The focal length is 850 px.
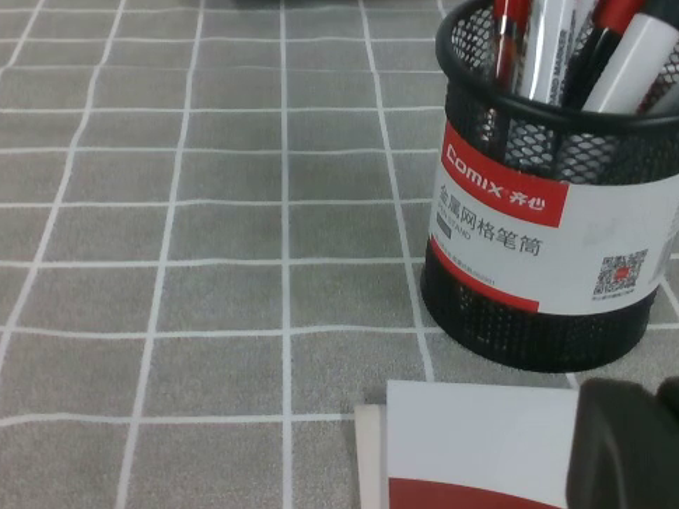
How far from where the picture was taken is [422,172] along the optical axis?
1.259 ft

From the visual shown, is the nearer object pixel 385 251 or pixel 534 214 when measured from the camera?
pixel 534 214

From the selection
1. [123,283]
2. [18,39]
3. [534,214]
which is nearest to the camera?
[534,214]

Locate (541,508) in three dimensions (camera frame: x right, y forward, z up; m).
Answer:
(0.058, 0.247, -0.074)

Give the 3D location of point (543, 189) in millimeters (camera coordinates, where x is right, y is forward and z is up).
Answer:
(59, 247, 19)

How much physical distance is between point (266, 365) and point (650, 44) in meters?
0.159

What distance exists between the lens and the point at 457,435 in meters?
0.266

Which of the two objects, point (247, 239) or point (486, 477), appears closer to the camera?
point (486, 477)

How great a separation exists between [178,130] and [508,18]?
0.602 feet

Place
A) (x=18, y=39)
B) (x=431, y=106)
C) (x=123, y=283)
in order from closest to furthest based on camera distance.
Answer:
(x=123, y=283) → (x=431, y=106) → (x=18, y=39)

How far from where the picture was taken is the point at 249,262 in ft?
1.097

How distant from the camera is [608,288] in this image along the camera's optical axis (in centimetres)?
27.0

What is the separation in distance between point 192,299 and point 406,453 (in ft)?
0.341

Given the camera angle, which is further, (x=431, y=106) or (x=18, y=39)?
(x=18, y=39)

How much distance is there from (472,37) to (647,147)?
0.075 m

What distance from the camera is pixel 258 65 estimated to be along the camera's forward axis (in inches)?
18.07

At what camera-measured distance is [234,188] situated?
14.66 inches

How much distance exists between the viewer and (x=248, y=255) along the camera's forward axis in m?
0.337

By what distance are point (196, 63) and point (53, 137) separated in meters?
0.095

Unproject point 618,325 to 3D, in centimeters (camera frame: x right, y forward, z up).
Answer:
(9.2, 28.4, -2.3)

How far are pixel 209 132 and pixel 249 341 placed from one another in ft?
0.468

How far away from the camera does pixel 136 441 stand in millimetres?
267

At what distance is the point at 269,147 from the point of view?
15.64 inches
